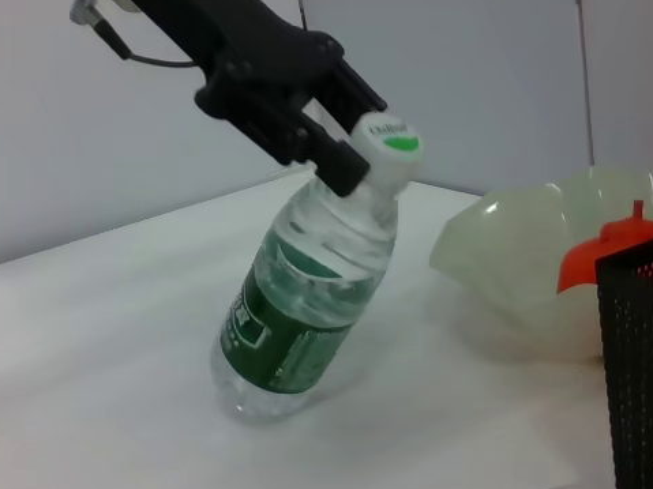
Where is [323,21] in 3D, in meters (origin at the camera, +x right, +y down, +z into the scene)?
(-0.003, -0.245, 0.898)

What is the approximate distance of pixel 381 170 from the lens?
1.201 ft

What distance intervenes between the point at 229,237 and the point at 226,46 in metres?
0.431

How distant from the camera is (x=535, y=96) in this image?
665 millimetres

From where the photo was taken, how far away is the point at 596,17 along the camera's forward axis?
59.0cm

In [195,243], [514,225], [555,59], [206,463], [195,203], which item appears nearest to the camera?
[206,463]

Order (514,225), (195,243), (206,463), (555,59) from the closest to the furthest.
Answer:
(206,463) → (514,225) → (555,59) → (195,243)

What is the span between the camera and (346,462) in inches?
15.66

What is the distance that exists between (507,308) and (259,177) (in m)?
0.567

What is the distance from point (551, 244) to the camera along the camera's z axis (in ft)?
1.833

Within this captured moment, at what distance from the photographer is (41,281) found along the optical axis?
29.32 inches

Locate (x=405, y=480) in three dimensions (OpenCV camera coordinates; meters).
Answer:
(0.035, 0.106, 0.377)

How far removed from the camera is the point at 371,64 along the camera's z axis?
847 mm

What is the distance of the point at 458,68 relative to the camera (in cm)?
73.3

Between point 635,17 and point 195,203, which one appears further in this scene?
point 195,203

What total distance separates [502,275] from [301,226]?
0.647 feet

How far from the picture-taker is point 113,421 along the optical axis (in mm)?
474

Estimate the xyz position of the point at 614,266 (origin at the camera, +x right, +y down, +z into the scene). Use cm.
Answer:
(10.2, 0.8, 29.8)

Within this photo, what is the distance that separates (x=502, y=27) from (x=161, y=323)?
35.8 cm

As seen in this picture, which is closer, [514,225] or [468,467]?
[468,467]

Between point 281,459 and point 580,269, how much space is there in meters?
0.187

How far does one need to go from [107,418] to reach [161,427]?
40 mm

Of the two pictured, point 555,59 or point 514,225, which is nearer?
point 514,225
